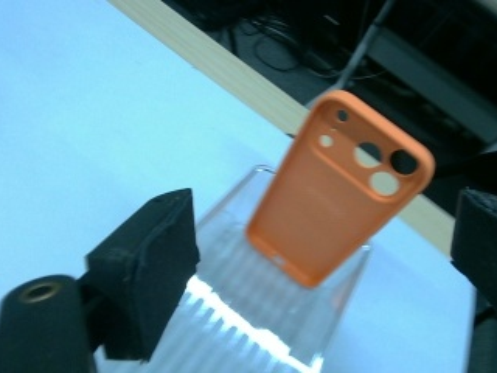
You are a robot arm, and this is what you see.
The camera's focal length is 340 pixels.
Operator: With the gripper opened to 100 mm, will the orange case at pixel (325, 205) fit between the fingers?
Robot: Yes
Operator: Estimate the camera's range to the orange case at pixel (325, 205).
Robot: I'd estimate 8.9 in.
